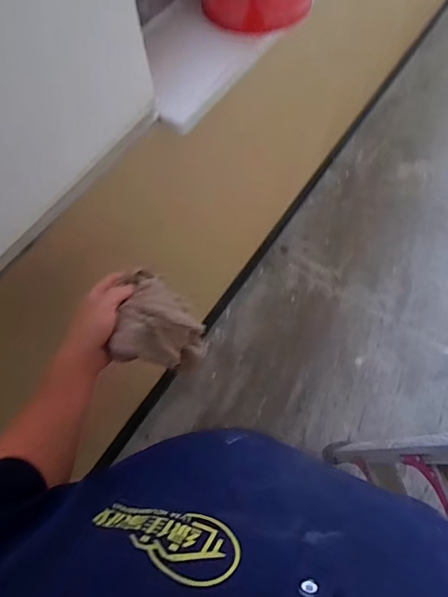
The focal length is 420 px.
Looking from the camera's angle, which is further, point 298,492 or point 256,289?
point 256,289

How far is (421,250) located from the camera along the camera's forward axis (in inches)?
61.43

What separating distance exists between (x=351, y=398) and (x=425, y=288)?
49.7cm

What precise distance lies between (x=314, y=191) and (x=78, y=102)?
1273 mm

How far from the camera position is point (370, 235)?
1612mm

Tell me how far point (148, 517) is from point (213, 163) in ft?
3.08

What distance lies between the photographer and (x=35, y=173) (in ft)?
1.91

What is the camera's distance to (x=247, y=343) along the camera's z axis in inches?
56.97

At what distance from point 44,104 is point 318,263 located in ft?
3.93

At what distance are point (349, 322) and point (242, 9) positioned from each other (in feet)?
3.47

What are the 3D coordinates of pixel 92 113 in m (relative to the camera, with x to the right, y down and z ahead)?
(-0.196, -0.277, 0.623)

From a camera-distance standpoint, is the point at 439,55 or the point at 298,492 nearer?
the point at 298,492

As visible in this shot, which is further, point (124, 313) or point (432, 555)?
point (124, 313)

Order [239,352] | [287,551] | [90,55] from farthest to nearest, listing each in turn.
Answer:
[239,352]
[90,55]
[287,551]

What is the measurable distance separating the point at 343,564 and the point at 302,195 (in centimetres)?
154.1

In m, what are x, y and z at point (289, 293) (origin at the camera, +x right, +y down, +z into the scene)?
(0.240, -0.019, 1.532)

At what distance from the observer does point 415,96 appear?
191.3 centimetres

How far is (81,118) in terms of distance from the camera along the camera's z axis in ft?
2.00

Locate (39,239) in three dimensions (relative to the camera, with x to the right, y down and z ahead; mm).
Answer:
(-263, -84, 593)

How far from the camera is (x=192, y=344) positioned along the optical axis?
542 mm

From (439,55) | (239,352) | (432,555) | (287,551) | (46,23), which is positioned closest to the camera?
(287,551)

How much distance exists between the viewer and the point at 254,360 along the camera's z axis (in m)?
1.42

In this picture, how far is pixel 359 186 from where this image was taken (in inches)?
67.76
